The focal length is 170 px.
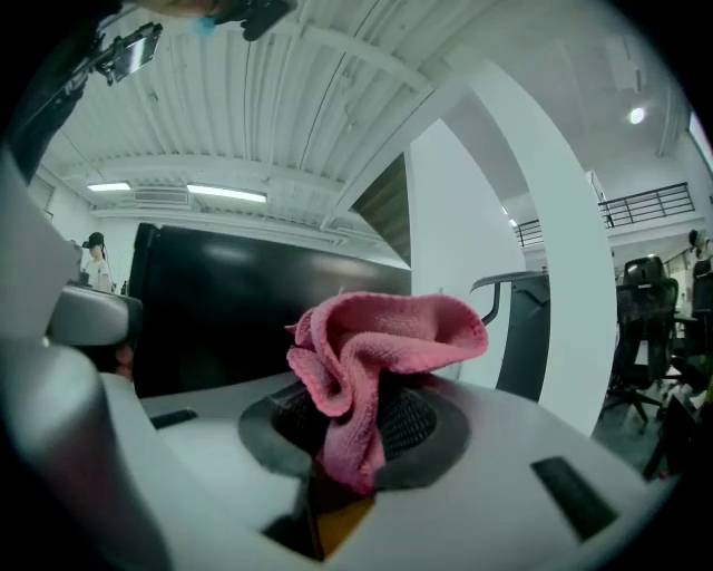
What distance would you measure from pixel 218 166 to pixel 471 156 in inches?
156.53

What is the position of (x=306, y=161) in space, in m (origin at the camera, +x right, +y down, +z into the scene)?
(-0.621, -1.601, 1.904)

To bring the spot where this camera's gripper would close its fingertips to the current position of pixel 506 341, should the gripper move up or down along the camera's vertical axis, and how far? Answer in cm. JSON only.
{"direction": "down", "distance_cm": 28.7}

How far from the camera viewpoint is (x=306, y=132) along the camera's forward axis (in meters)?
1.454

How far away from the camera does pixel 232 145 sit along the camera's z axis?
4.826 ft

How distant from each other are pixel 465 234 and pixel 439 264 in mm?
648

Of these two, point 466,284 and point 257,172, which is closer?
point 466,284

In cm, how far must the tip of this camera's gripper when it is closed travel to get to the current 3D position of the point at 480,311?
124.0

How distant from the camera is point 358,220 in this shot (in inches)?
118.39

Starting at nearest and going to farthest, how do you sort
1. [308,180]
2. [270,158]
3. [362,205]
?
1. [270,158]
2. [308,180]
3. [362,205]

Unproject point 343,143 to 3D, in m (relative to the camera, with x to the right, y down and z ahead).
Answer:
(-0.118, -1.614, 1.627)

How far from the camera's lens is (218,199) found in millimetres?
2530

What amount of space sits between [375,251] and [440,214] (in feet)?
10.111

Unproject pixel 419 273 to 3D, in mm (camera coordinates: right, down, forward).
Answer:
(480, -61, 1183)

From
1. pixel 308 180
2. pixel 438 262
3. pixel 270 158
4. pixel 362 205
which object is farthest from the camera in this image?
pixel 362 205

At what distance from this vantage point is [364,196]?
2.404 m

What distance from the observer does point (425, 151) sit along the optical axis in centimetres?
142.9

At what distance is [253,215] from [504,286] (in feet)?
13.714

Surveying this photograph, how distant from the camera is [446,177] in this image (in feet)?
5.017

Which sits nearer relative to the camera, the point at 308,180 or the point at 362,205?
the point at 308,180

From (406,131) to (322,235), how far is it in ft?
8.570

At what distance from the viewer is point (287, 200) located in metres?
2.755

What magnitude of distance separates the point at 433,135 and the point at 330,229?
2406mm

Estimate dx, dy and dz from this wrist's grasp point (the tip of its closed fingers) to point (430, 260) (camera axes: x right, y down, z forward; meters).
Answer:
(0.596, -0.220, 1.112)

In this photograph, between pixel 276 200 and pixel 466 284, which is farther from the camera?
pixel 276 200

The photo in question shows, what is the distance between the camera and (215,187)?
5.743 ft

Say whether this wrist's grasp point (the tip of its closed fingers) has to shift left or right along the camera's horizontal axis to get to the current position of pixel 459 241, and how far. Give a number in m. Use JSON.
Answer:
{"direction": "right", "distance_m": 1.034}
